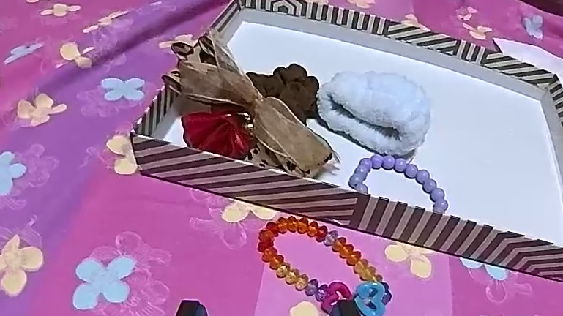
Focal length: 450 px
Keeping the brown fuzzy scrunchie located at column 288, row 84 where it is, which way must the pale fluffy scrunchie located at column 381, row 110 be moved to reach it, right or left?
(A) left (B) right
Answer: A
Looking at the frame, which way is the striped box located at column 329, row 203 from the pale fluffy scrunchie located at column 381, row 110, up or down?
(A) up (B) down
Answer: B
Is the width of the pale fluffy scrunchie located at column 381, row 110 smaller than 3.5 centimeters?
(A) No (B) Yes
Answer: A
